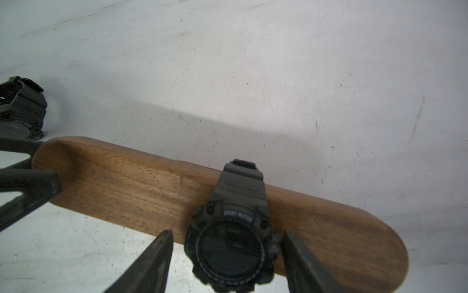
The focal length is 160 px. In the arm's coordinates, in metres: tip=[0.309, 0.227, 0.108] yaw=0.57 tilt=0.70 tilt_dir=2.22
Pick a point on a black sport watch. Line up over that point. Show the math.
Black sport watch: pixel (233, 241)
Where the gripper would land: (228, 239)
Error right in the image ≈ 0.002 m
Error up in the image ≈ 0.002 m
Image right, in the arm's axes = (cos(yaw), sin(yaw)) = (cos(0.57), sin(0.57)) = (0.842, 0.540)
Image up, in the arm's axes = (-sin(yaw), cos(yaw)) = (-0.540, 0.842)
Move = error right · image right + error up · image up = 0.002 · (0.842, 0.540) + 0.002 · (-0.540, 0.842) = (0.001, 0.003) m
Target = tip + move = (0.309, 0.227) + (0.001, 0.003) = (0.310, 0.230) m
Distance to move = √(0.001² + 0.003²) = 0.003 m
Lined up before the move (within 0.02 m)? 0.003 < 0.02, so yes
